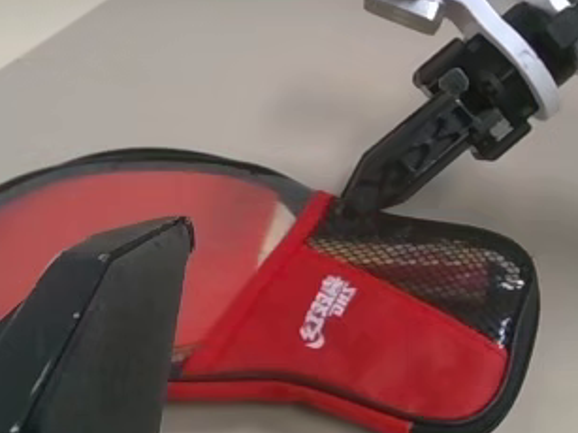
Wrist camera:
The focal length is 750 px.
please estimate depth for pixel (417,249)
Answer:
approximately 36.2 cm
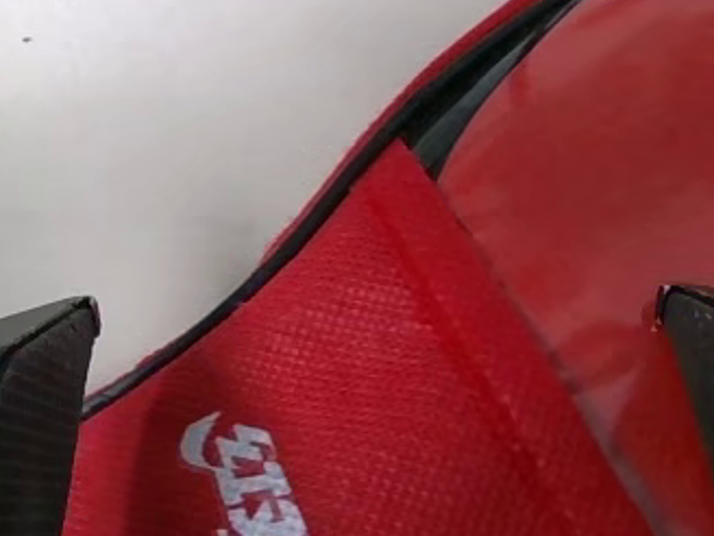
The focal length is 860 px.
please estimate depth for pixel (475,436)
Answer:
approximately 10.5 cm
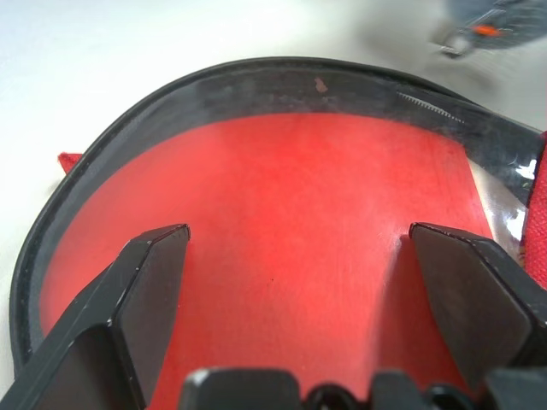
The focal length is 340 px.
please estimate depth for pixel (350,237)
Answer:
approximately 10.6 cm
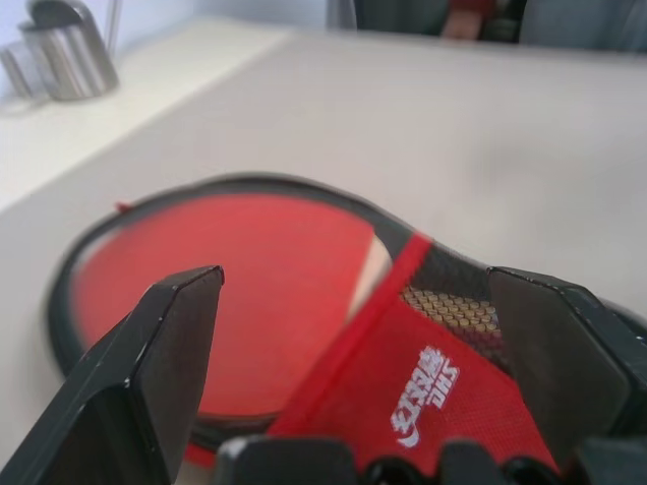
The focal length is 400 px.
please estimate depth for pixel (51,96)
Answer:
approximately 55.1 cm
